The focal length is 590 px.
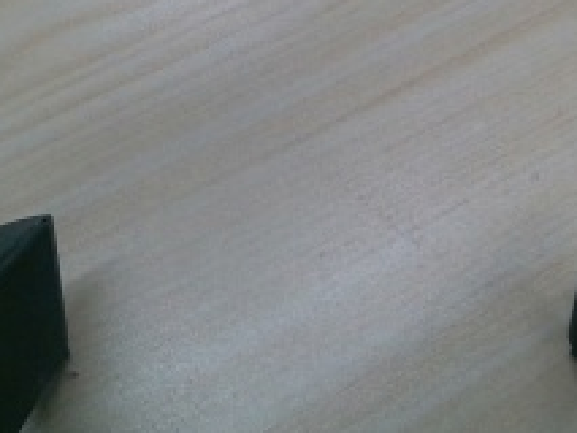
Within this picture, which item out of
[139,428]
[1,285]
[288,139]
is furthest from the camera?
[288,139]

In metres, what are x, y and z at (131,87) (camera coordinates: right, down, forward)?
(-0.033, -0.027, 0.123)

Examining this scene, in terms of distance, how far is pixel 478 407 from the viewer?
9.8cm

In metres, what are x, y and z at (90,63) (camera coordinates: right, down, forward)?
(-0.043, -0.033, 0.126)

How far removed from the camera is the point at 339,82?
126 mm

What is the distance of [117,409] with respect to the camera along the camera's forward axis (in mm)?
95

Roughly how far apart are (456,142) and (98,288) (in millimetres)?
75

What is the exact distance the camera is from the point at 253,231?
0.110 metres

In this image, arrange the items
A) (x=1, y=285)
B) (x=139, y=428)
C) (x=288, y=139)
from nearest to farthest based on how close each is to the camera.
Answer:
(x=1, y=285) → (x=139, y=428) → (x=288, y=139)

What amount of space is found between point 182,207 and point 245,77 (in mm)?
33

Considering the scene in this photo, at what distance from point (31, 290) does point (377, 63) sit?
8.6 cm

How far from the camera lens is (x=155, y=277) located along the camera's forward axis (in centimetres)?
10.5

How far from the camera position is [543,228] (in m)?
0.113

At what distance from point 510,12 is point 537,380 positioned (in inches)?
3.30

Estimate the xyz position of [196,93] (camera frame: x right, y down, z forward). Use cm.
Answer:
(-2.0, -2.6, 12.3)

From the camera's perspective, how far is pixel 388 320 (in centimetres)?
10.3

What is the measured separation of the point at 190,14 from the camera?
0.133 meters

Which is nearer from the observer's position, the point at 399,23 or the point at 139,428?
the point at 139,428

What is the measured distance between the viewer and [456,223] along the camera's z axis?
0.369 ft

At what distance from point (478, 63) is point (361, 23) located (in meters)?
0.027

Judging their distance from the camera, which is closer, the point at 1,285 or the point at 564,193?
the point at 1,285

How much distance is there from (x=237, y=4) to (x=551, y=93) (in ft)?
0.236

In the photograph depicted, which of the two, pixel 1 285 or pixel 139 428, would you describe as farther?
pixel 139 428
